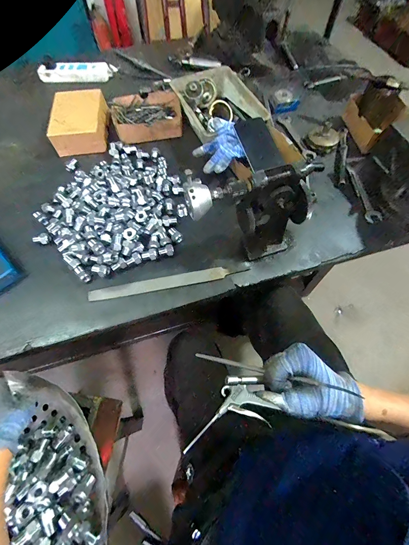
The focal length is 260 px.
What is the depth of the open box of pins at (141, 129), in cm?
67.2
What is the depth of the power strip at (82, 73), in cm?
78.8
